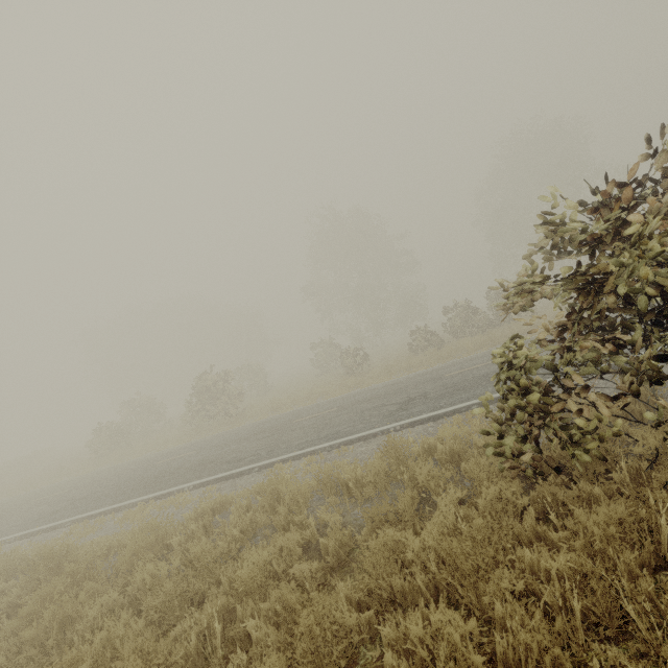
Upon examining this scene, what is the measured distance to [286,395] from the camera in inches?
871

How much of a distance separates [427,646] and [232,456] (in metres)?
8.77

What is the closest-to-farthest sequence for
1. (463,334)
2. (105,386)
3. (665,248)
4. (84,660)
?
(665,248), (84,660), (463,334), (105,386)

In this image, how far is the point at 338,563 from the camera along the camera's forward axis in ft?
14.6

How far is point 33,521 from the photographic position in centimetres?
1066

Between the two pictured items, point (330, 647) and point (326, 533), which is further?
point (326, 533)

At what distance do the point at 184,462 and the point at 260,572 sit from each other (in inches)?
361

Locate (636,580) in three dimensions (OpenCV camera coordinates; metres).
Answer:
(2.48, 2.03, 2.75)

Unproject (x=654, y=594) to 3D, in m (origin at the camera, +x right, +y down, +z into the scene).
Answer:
(2.55, 2.07, 2.65)

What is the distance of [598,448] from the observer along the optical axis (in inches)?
176

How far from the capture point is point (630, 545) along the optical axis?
3.17 meters

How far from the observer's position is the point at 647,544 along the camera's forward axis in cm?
282

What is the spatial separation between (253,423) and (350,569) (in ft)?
41.2

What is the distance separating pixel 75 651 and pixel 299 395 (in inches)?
683

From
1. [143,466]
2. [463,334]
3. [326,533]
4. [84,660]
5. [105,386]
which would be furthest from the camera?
[105,386]

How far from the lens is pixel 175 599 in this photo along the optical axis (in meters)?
4.16

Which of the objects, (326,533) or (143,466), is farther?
(143,466)

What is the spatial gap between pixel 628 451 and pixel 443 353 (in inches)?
577

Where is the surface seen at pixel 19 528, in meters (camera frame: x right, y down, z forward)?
(-9.81, 6.07, 10.41)

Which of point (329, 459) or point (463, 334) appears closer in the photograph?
point (329, 459)

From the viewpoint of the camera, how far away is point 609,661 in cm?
239
